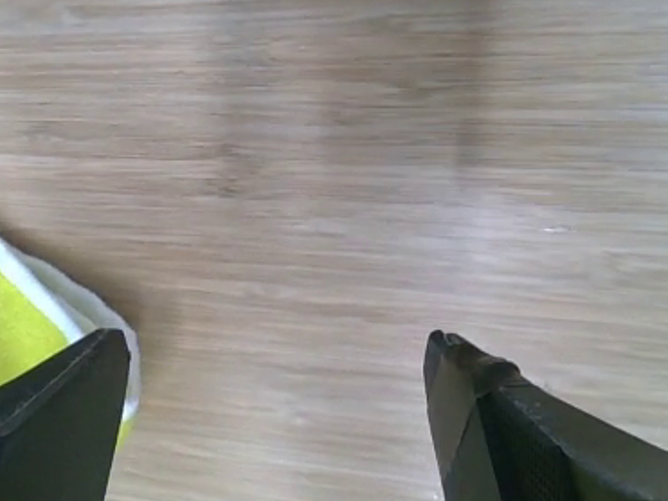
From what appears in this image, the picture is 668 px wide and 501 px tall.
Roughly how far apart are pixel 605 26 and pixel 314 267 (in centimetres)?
9.9

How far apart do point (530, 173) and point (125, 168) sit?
11.5cm

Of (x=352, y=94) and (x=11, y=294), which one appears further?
(x=11, y=294)

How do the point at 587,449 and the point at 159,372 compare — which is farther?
the point at 159,372

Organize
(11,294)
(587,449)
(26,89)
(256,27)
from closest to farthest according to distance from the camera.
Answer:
(587,449)
(256,27)
(26,89)
(11,294)

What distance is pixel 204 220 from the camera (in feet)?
0.69

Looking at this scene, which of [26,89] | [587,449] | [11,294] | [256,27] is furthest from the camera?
[11,294]

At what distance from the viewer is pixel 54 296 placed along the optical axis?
226 mm

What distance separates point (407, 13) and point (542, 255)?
0.239ft

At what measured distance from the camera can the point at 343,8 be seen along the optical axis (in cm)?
17.3

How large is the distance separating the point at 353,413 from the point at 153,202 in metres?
0.10

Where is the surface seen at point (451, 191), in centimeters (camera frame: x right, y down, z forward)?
(3.1, -1.5, 19.0)

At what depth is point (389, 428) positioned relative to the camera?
0.23 metres

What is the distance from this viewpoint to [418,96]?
180mm

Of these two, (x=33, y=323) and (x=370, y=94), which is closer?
(x=370, y=94)

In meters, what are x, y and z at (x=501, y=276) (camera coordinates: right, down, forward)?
(0.046, 0.007, 0.199)

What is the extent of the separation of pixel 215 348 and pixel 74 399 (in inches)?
4.85

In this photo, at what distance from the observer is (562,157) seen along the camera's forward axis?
17.9cm

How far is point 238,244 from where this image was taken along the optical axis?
8.37 inches

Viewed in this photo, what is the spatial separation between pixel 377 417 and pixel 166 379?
7.5 cm

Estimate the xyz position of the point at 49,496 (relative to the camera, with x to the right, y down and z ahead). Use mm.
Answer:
(-42, 36, 101)

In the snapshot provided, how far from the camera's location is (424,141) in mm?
185

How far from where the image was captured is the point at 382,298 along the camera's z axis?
21.1 centimetres
